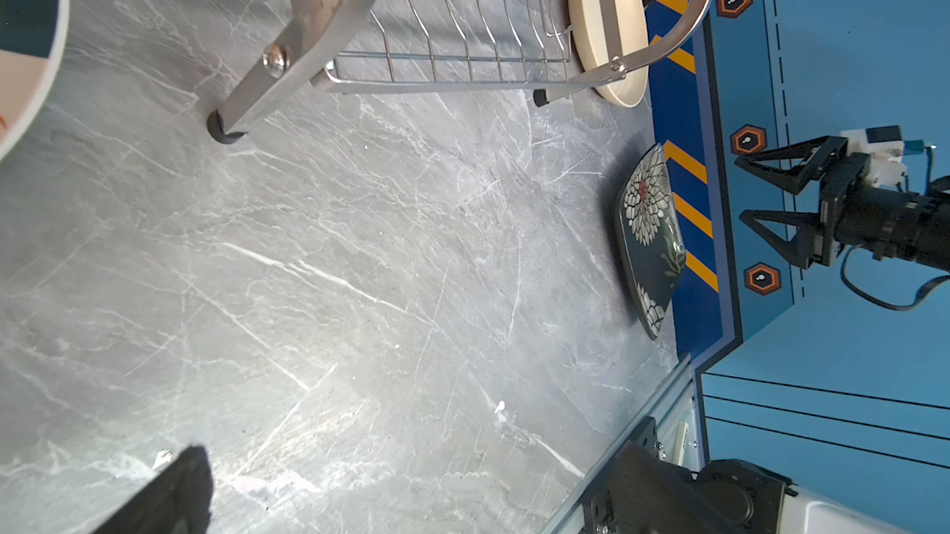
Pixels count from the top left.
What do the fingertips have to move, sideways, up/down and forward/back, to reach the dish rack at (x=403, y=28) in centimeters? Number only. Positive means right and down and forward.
[-0.4, -7.7, 26.2]
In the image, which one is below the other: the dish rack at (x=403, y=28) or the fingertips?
the fingertips
